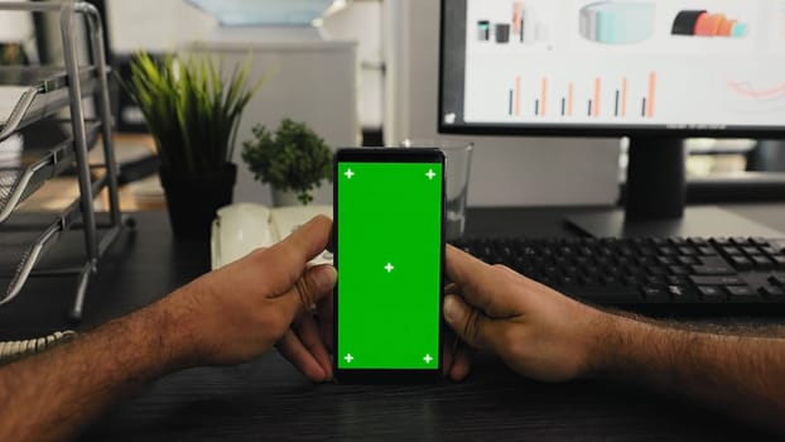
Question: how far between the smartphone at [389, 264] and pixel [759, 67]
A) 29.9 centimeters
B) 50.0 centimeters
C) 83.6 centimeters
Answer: B) 50.0 centimeters

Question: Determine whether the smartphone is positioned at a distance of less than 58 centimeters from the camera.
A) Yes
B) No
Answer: B) No

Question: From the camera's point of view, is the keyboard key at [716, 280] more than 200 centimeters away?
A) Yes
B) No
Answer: B) No

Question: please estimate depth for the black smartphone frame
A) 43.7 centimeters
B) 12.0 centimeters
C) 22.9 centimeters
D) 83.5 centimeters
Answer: D) 83.5 centimeters

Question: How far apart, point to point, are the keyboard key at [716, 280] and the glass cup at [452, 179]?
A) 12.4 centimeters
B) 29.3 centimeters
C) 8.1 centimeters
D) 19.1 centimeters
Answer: B) 29.3 centimeters

